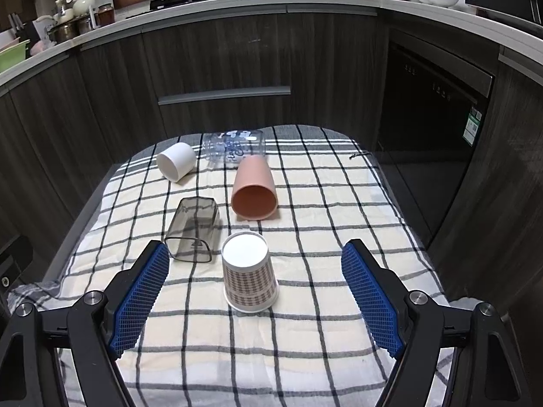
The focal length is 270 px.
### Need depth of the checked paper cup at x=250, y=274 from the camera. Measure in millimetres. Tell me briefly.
Maybe 269mm.

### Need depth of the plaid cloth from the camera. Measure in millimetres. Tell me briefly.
Maybe 261mm.

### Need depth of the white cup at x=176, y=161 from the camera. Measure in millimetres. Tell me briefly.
Maybe 512mm.

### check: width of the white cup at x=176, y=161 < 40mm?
No.

